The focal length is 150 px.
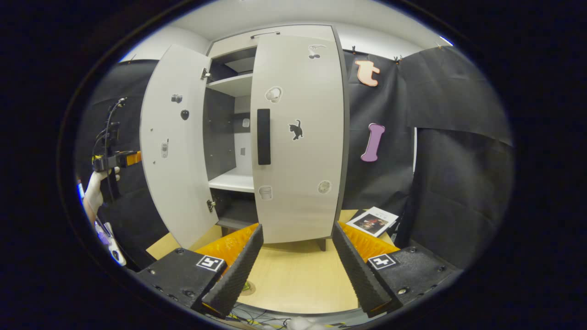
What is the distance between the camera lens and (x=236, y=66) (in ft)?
1.698

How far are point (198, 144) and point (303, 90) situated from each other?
407 millimetres

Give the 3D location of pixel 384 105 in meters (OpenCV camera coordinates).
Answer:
(0.634, -0.508, 0.800)

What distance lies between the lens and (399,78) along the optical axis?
0.699 meters

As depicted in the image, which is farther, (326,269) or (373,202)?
(373,202)

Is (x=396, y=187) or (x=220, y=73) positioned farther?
(x=396, y=187)

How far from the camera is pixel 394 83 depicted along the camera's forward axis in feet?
2.386

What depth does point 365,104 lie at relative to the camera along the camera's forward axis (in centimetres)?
82.5

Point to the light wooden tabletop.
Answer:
[293, 283]

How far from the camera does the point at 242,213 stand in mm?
618

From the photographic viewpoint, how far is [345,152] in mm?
394

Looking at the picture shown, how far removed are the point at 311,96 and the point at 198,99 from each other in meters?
0.397

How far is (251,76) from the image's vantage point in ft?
1.355

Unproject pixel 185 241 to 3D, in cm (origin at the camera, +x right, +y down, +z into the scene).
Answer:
(-37.8, 28.9, 34.4)

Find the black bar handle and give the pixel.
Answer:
(263, 137)

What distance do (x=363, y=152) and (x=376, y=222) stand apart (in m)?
0.536

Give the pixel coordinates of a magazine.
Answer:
[372, 221]

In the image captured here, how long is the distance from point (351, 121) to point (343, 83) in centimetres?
58.9

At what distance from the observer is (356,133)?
88.7cm
